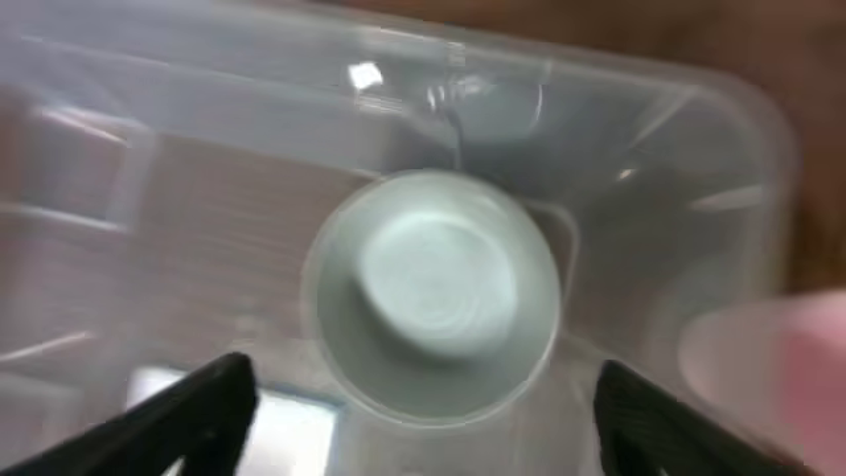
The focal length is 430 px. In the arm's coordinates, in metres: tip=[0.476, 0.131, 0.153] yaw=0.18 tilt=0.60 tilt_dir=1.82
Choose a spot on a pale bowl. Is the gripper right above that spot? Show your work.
Pale bowl: pixel (436, 298)
Spot straight below the gripper: (432, 342)
Gap right in the image ≈ 0.003 m
Gap up in the image ≈ 0.025 m
Image right, in the arm's axes = (cos(yaw), sin(yaw)) = (cos(0.18), sin(0.18)) = (0.984, 0.179)
Image up, in the arm's axes = (-sin(yaw), cos(yaw)) = (-0.179, 0.984)
Move = gap right × image right + gap up × image up = 0.003 × (0.984, 0.179) + 0.025 × (-0.179, 0.984) = (-0.002, 0.025) m
Target = tip + move = (0.476, 0.131) + (-0.002, 0.025) = (0.474, 0.156) m
Distance to move = √((-0.002)² + 0.025²) = 0.025 m
Lined up (within 0.02 m)? 0.025 ≥ 0.02, so no
